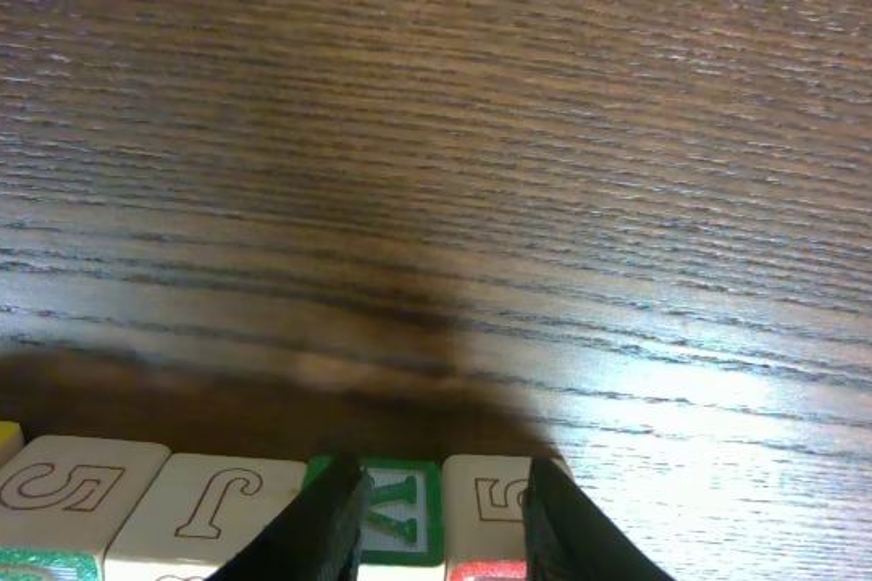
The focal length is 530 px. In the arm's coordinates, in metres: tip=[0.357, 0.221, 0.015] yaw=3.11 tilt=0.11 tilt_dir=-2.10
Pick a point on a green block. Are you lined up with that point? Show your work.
Green block: pixel (404, 515)
Where the gripper would land: (435, 411)
Error right in the image: about -0.007 m
Error up in the image: about -0.012 m
Image right, in the arm's axes = (cos(yaw), sin(yaw)) = (cos(3.11), sin(3.11)) = (-1.000, 0.032)
Image up, in the arm's axes = (-sin(yaw), cos(yaw)) = (-0.032, -1.000)
Move = error right * image right + error up * image up = -0.007 * (-1.000, 0.032) + (-0.012) * (-0.032, -1.000) = (0.007, 0.012) m
New position = tip + move = (0.357, 0.221) + (0.007, 0.012) = (0.364, 0.233) m
Distance to move = sqrt(0.007^2 + 0.012^2) = 0.014 m
Lined up (within 0.02 m)? 0.014 < 0.02, so yes
